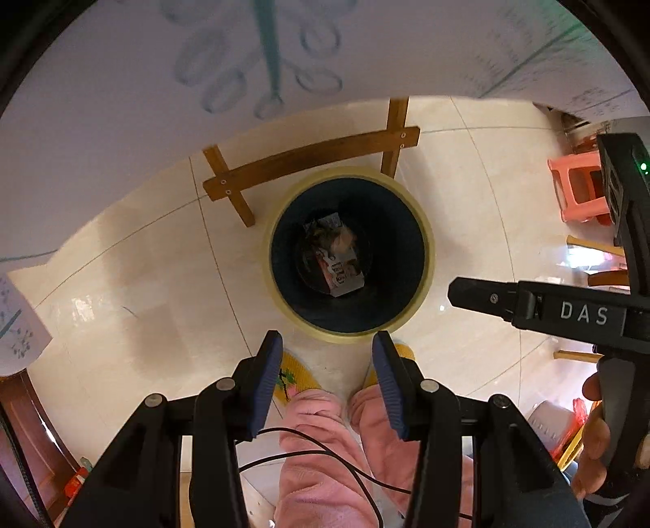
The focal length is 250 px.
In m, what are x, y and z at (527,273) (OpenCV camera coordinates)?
(0.637, -0.007, 0.597)

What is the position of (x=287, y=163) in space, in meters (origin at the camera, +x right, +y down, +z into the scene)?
(-0.061, -0.182, 0.375)

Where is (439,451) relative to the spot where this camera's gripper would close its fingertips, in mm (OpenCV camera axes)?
(32, 14, -80)

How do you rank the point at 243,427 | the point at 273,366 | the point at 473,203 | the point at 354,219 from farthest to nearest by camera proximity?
the point at 473,203, the point at 354,219, the point at 273,366, the point at 243,427

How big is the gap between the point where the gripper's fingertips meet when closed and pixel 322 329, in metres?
0.203

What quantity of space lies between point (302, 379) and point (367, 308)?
0.250 meters

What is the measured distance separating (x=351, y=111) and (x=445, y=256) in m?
0.435

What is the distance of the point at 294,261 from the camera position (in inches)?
20.69

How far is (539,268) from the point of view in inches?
23.65

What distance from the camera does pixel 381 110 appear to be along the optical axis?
0.539 metres

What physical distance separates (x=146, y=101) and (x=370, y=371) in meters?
0.627

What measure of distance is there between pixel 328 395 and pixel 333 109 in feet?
2.283

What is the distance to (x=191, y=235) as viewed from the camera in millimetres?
531

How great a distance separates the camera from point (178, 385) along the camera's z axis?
0.551 meters

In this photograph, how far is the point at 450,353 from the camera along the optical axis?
588 millimetres

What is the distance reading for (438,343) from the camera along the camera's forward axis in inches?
22.95

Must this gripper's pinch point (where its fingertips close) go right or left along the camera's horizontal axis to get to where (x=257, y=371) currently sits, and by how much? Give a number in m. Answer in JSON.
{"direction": "left", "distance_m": 0.026}

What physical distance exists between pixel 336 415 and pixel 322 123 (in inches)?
27.38

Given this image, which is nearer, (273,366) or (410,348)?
(273,366)

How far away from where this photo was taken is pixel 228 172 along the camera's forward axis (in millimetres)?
359

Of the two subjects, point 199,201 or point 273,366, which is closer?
point 273,366

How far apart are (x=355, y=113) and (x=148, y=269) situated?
2.171 feet

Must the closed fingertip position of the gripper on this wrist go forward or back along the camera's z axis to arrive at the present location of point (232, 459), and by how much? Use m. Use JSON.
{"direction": "back", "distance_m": 0.079}

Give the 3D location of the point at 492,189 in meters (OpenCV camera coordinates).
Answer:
(0.482, -0.248, 0.572)

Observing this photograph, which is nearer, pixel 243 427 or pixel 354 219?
pixel 243 427

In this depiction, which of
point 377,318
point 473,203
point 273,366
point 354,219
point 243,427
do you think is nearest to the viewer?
point 243,427

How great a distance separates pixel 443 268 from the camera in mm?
571
